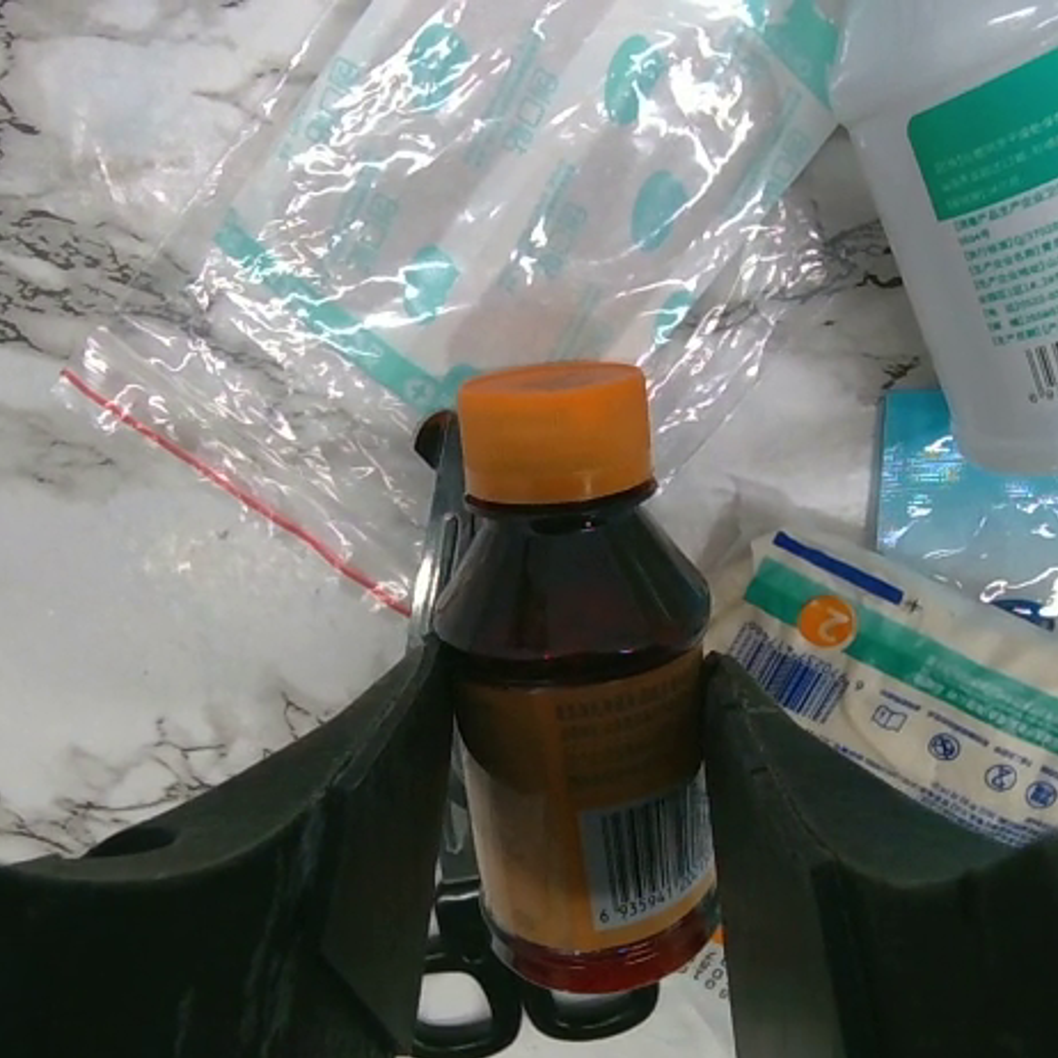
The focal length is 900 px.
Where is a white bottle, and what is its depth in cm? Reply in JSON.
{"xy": [1043, 166], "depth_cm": 10.9}
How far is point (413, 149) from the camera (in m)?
0.136
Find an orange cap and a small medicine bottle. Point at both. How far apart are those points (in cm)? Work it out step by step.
Orange cap: pixel (555, 433), depth ≈ 12.3 cm
Small medicine bottle: pixel (575, 612), depth ≈ 12.7 cm
Offset in the image plane ≈ 2.5 cm
Depth offset = 12.7 - 12.3 = 0.4 cm
Distance = sqrt(offset in the image plane^2 + depth offset^2) = sqrt(2.5^2 + 0.4^2) = 2.5 cm
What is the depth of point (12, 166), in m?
0.137
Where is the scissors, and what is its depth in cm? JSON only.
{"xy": [459, 898], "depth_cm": 10.6}
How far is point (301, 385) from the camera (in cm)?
15.1
